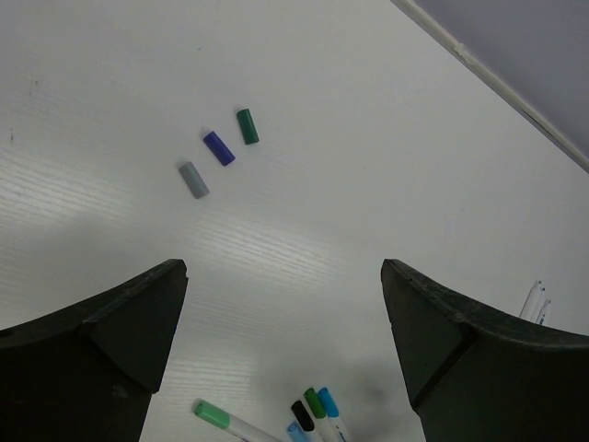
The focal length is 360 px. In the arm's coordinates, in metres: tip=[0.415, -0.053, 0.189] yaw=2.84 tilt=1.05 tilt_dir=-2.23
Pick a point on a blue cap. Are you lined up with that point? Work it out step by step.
Blue cap: at (328, 402)
Where the gripper would land if lowered straight down: (183, 257)
Error right in the image: about 0.148 m
Error up in the image: about -0.152 m
Image right, in the arm's axes = (cos(yaw), sin(yaw)) = (cos(2.84), sin(2.84)) = (-0.955, 0.297)
Image up, in the arm's axes = (-sin(yaw), cos(yaw)) = (-0.297, -0.955)
Move = error right * image right + error up * image up = 0.148 * (-0.955, 0.297) + (-0.152) * (-0.297, -0.955) = (-0.096, 0.189) m
Target = tip + move = (0.415, -0.053) + (-0.096, 0.189) = (0.319, 0.136) m
Distance to move = sqrt((-0.096)^2 + 0.189^2) = 0.212 m
Lined up (within 0.02 m)? 0.212 >= 0.02, so no
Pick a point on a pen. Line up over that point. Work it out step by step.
Pen: at (205, 410)
Where the gripper would land if lowered straight down: (183, 257)
Error right in the image: about 0.020 m
Error up in the image: about -0.130 m
Image right, in the arm's axes = (cos(yaw), sin(yaw)) = (cos(2.84), sin(2.84)) = (-0.955, 0.297)
Image up, in the arm's axes = (-sin(yaw), cos(yaw)) = (-0.297, -0.955)
Move = error right * image right + error up * image up = 0.020 * (-0.955, 0.297) + (-0.130) * (-0.297, -0.955) = (0.020, 0.130) m
Target = tip + move = (0.415, -0.053) + (0.020, 0.130) = (0.435, 0.077) m
Distance to move = sqrt(0.020^2 + 0.130^2) = 0.132 m
Lined up before moving (within 0.02 m)? 0.132 >= 0.02, so no
